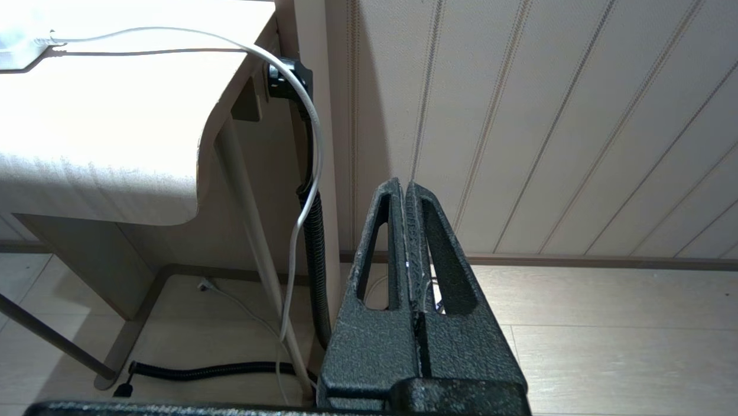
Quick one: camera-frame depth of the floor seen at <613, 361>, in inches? About 36.1 in.
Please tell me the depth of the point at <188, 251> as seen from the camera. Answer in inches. About 36.4 in.
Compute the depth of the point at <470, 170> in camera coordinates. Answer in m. About 0.843 m.
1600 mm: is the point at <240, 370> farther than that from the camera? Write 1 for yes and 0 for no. 0
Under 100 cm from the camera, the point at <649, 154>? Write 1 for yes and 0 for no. 1
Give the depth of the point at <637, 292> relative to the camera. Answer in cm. About 103.3 cm.
